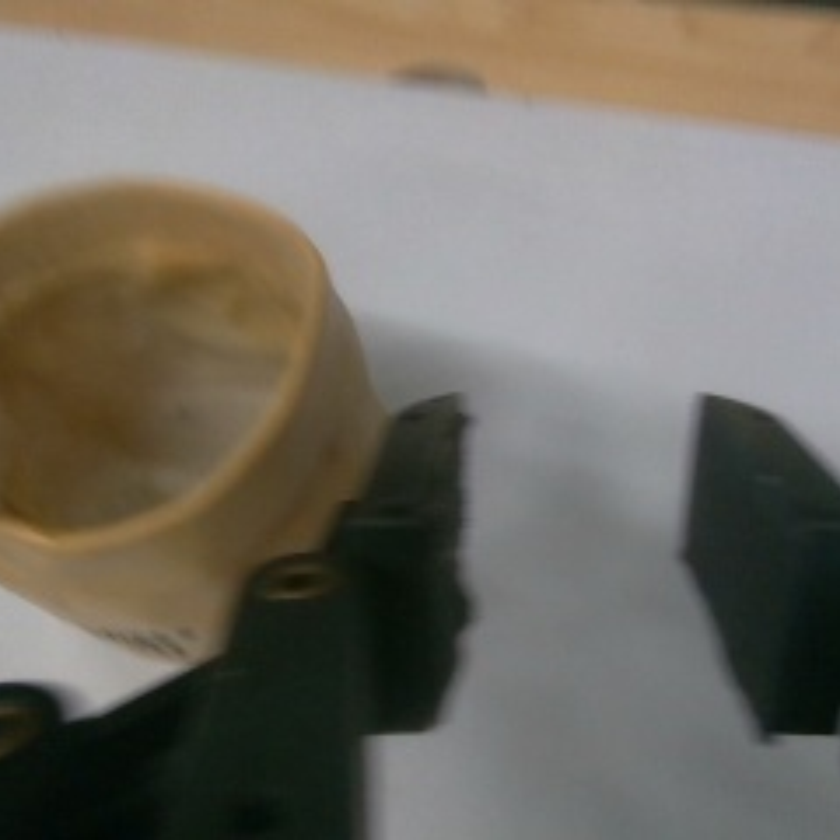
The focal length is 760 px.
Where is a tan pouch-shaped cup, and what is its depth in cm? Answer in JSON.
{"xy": [134, 302], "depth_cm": 14.8}
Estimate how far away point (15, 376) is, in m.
0.136
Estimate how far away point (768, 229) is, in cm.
21.4
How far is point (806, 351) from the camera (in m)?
0.191
